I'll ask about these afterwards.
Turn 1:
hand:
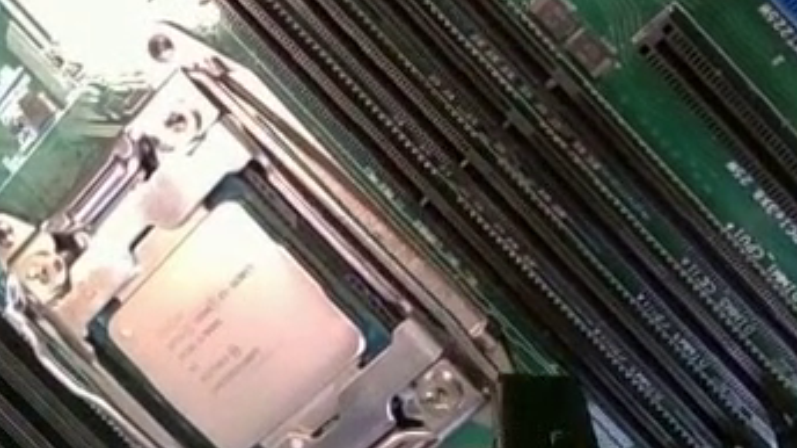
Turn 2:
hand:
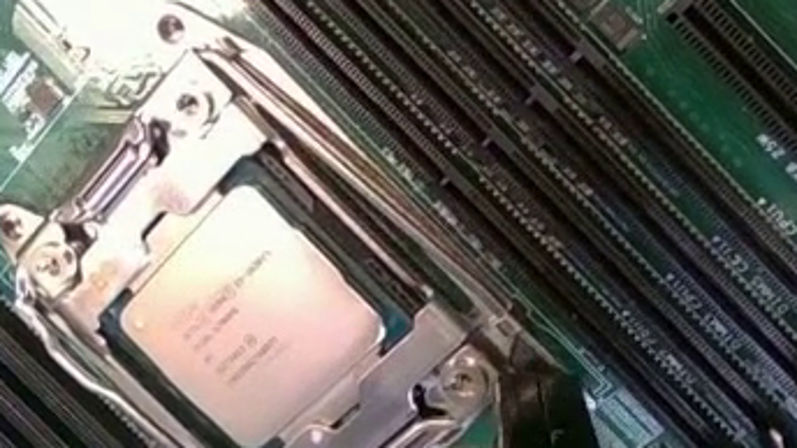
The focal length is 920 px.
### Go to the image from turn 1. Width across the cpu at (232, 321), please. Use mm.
About 39 mm.

